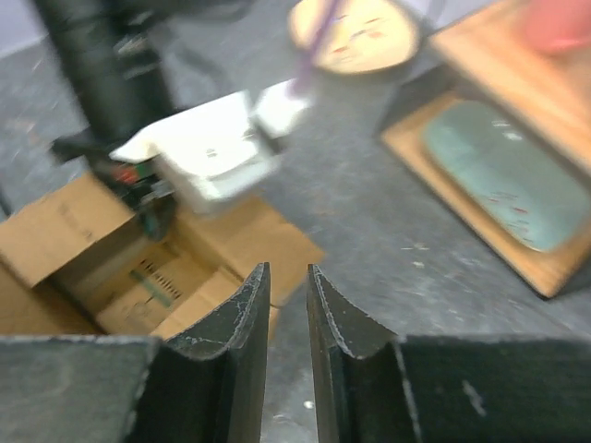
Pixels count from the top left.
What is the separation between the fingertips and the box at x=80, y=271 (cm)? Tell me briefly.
About 26.1 centimetres straight-line.
